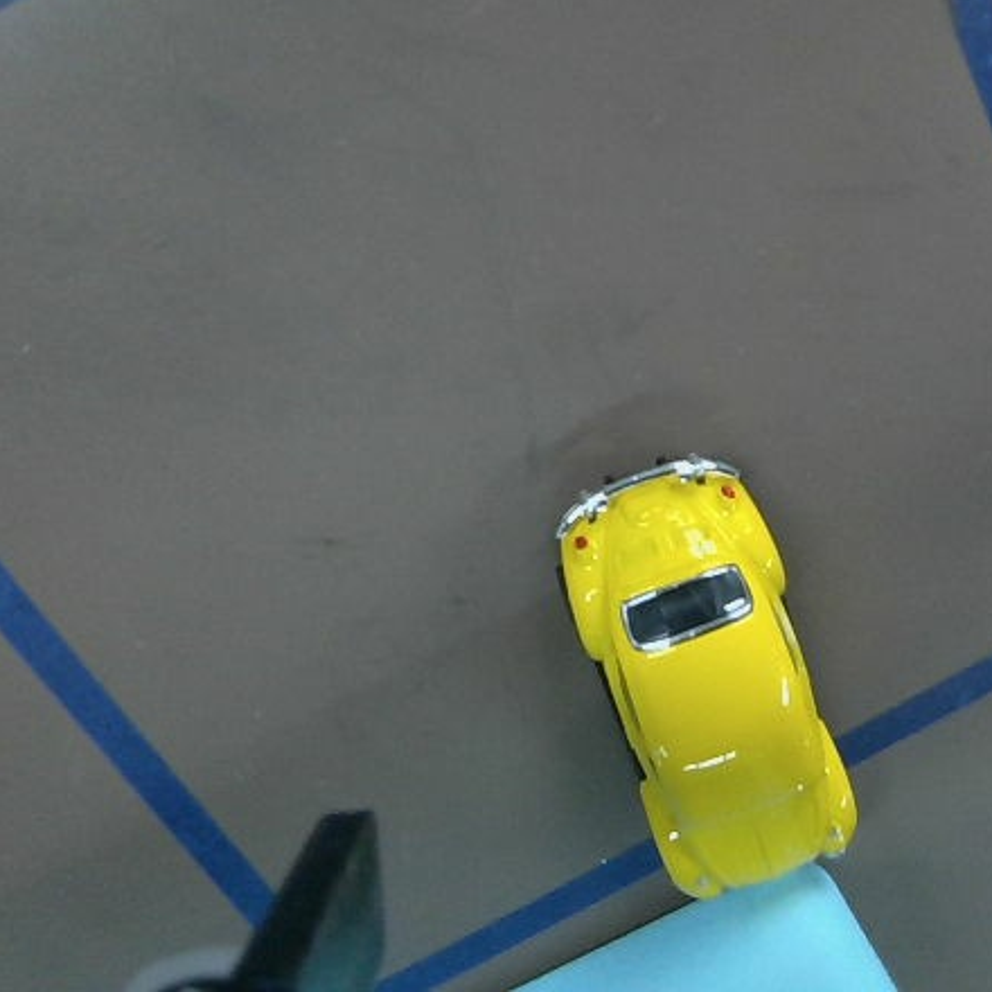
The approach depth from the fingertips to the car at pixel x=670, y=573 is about 5.3cm.
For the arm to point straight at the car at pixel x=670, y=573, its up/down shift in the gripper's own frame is 2.7cm up.
